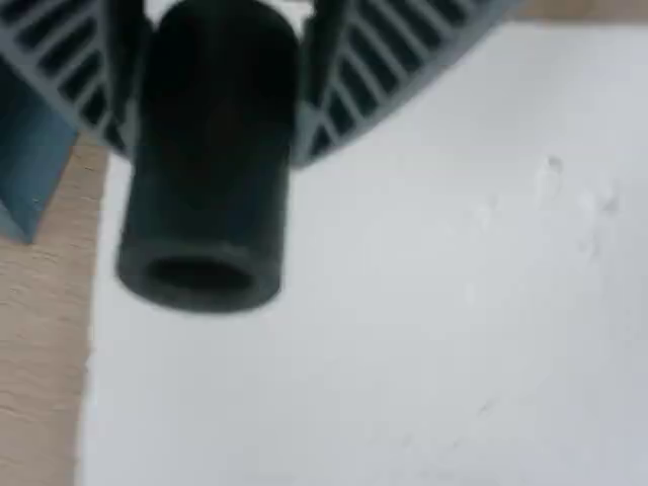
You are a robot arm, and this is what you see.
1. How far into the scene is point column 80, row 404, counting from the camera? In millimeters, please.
Looks like 250 millimeters.
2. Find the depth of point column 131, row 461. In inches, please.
9.7 inches, roughly.
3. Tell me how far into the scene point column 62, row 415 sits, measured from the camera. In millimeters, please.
Looks like 248 millimeters.
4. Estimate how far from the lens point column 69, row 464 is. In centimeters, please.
Point column 69, row 464 sits about 24.2 centimeters away.
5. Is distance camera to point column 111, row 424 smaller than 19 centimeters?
nope
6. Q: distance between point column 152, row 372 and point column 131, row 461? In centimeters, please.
Estimated: 4.6 centimeters.
